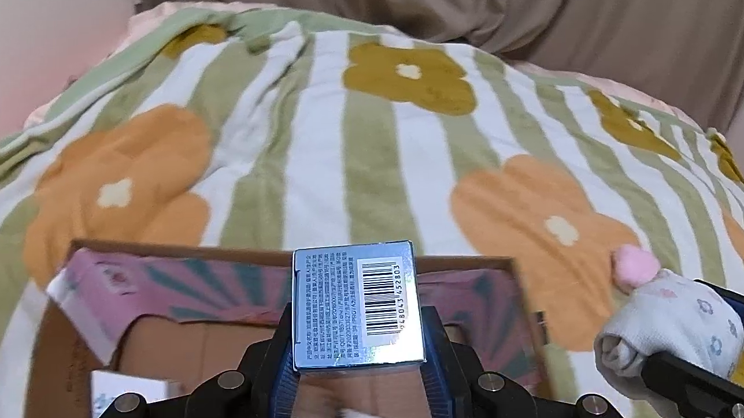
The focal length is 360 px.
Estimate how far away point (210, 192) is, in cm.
38.7
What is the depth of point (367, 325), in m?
0.096
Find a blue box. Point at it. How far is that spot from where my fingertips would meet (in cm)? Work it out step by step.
Where the fingertips would meet: pixel (361, 317), depth ~ 13.1 cm
Blue box: pixel (356, 300), depth ~ 9.9 cm
Forward = object depth - fingertip depth = 9.9 - 13.1 = -3.2 cm
Right of the fingertips ~ -0.1 cm
Down from the fingertips ~ -1.3 cm
Distance = sqrt(forward**2 + right**2 + down**2) = sqrt((-3.2)**2 + (-0.1)**2 + (-1.3)**2) = 3.5 cm
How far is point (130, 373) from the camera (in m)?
0.228
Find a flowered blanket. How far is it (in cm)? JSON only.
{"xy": [260, 128], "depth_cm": 46.2}
